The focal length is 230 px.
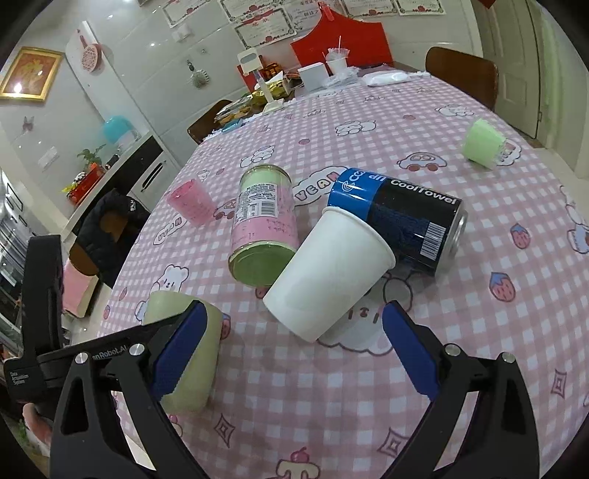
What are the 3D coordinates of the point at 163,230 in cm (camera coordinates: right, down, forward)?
(-26.9, -1.8, 41.7)

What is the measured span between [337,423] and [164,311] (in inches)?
6.18

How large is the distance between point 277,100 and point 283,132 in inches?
14.30

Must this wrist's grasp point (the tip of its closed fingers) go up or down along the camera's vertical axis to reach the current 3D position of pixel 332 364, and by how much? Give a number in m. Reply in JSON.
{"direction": "down", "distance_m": 0.062}

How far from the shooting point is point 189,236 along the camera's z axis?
35.7cm

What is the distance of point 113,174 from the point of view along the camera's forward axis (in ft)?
3.128

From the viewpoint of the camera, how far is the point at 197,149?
2.291 feet

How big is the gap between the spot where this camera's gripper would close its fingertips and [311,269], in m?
0.032

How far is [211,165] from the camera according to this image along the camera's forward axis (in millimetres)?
527

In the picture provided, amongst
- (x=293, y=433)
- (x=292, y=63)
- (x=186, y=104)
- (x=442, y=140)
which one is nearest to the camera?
(x=293, y=433)

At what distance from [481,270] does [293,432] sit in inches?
8.16

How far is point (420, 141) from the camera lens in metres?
0.287

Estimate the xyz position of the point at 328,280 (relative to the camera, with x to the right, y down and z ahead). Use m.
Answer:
(0.023, 0.027, 0.149)

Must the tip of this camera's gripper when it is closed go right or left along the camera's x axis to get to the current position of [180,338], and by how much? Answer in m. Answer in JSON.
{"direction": "left", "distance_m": 0.048}

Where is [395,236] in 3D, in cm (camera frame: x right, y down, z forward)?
(7.3, -0.2, 15.3)

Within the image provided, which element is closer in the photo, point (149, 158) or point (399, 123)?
point (399, 123)

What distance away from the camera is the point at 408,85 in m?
0.454

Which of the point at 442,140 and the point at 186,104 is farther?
the point at 186,104

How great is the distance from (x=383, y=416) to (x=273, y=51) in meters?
1.315

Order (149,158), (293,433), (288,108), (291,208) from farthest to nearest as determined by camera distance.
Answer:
(149,158) > (288,108) > (291,208) > (293,433)

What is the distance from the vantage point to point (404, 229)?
0.482ft

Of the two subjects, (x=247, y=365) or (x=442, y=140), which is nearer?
(x=247, y=365)

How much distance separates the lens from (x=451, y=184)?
0.714 ft

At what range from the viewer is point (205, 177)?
490mm

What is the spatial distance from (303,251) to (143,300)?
30.1 centimetres

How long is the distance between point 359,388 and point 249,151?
1.609 feet

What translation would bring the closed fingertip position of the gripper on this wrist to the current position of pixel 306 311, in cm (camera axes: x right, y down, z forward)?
(0.8, 1.2, 1.8)
